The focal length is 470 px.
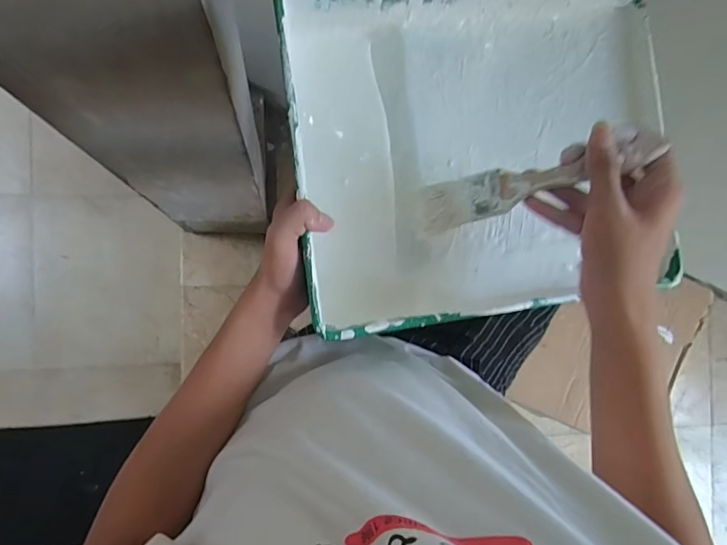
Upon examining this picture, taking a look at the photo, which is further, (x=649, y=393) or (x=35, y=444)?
(x=35, y=444)

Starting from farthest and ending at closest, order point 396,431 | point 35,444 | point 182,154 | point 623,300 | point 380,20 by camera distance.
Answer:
point 35,444, point 182,154, point 380,20, point 623,300, point 396,431

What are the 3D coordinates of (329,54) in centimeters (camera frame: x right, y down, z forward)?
(-2.9, -19.1, 43.8)

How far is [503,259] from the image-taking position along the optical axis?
1.447 ft

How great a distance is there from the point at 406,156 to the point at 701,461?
1.286 m

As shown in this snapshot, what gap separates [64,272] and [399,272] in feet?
5.469

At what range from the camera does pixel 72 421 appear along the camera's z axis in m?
1.695

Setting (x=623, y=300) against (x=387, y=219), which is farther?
(x=387, y=219)

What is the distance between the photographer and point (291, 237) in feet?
1.183

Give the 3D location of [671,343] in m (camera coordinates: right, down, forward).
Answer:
(0.797, 0.186, 1.193)

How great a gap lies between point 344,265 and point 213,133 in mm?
358

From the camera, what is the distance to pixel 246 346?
0.376 metres

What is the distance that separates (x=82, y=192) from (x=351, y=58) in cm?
156.1

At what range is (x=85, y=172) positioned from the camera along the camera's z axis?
5.459 ft

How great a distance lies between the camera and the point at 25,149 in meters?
1.685

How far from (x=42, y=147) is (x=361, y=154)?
1684mm

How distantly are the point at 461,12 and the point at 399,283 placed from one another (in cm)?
25.0

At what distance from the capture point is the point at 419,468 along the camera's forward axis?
24.4 cm

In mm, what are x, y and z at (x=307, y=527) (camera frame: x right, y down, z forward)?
(-28, 126, 222)

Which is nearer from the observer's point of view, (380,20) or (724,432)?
(380,20)

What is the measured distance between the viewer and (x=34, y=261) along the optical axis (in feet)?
5.516

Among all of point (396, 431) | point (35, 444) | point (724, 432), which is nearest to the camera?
point (396, 431)

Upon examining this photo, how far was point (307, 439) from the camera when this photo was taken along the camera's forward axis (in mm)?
289
